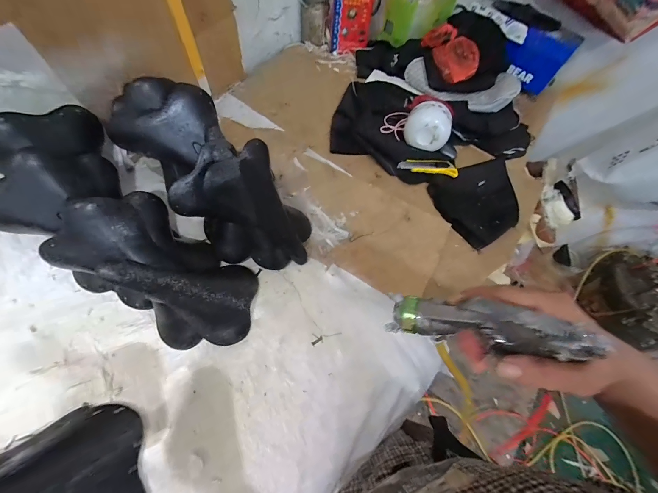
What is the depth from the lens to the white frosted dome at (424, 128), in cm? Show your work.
Edge pixels: (428, 99), (428, 151)
Actual span across the line of sight ≈ 12.7 cm
Span in the image = 151 − 99 = 52 px
Focal length ≈ 290 px
Distance from the camera = focal length × actual span / span in the image = 290 × 12.7 / 52 = 70.8 cm
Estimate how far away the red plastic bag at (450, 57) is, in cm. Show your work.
Edge pixels: (437, 26), (470, 78)
Actual span across the line of sight ≈ 17.3 cm
Span in the image = √((470 − 437)² + (78 − 26)²) = 62 px
Distance from the camera = focal length × actual span / span in the image = 290 × 17.3 / 62 = 80.9 cm
